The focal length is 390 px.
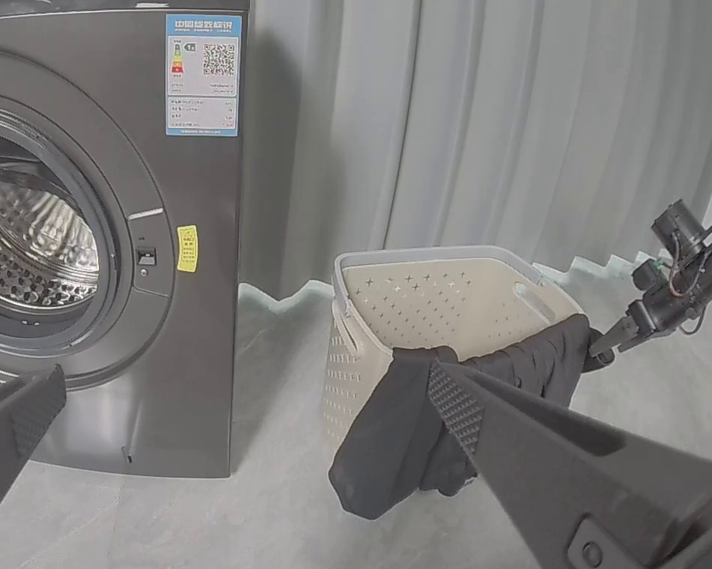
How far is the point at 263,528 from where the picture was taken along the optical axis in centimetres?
62.0

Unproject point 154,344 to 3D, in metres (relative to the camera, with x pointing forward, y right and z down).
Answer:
(0.444, -0.240, 0.085)

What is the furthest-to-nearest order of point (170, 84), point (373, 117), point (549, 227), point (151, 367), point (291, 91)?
point (549, 227), point (373, 117), point (291, 91), point (151, 367), point (170, 84)

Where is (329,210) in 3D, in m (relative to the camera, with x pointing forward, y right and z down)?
(1.087, -0.071, -0.204)

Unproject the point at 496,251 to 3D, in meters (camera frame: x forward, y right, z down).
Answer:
(0.812, 0.288, -0.057)

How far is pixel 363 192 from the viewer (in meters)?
1.042

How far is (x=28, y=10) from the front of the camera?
0.196m

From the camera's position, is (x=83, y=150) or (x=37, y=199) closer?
(x=83, y=150)

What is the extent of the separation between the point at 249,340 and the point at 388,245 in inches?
19.50

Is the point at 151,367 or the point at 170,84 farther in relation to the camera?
the point at 151,367

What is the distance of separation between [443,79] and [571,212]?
2.400 ft

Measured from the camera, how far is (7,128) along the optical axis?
0.828 ft

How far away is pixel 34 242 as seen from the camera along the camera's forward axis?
0.570 meters

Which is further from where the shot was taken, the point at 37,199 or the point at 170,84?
the point at 37,199

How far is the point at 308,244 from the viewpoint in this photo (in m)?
1.089

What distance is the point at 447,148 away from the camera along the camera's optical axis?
101.8 centimetres

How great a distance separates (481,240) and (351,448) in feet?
2.778

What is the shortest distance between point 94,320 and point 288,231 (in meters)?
0.639

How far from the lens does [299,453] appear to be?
759mm

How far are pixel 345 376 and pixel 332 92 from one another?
67.3 cm

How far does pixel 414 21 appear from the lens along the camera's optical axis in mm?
799

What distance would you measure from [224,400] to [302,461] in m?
0.291

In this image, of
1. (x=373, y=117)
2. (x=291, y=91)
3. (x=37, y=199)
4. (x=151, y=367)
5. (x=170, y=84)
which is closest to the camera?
(x=170, y=84)
